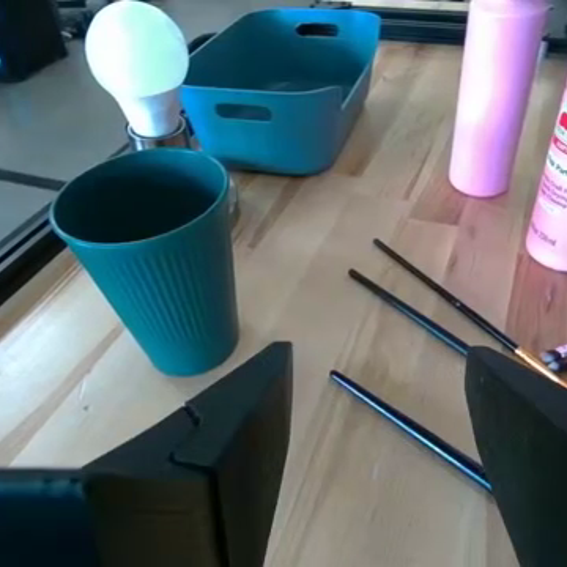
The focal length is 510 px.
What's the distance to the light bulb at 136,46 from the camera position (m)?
0.290
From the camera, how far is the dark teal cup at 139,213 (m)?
0.276
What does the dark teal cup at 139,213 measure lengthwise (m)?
0.111
